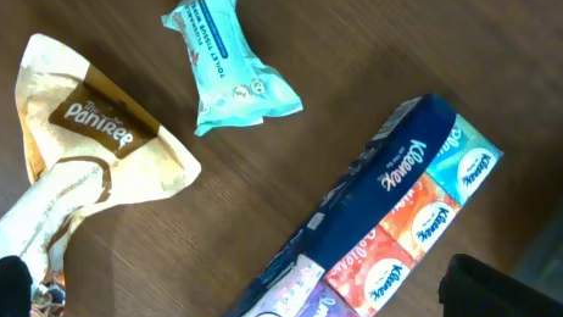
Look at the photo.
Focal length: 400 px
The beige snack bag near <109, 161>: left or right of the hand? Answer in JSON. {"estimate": "left"}
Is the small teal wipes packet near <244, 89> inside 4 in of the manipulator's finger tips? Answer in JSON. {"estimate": false}
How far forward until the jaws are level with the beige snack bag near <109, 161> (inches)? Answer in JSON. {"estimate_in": 7}
